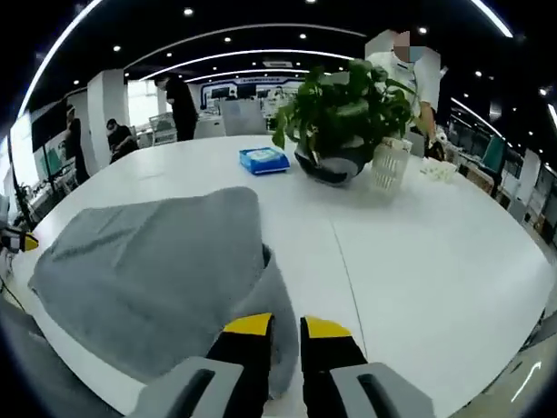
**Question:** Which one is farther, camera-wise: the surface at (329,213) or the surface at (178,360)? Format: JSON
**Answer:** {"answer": "surface at (329,213)"}

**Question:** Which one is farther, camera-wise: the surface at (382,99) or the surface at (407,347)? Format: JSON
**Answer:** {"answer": "surface at (382,99)"}

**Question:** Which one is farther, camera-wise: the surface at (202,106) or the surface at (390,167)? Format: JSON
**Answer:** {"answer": "surface at (202,106)"}

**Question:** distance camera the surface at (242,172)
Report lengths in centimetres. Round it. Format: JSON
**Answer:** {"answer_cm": 52}

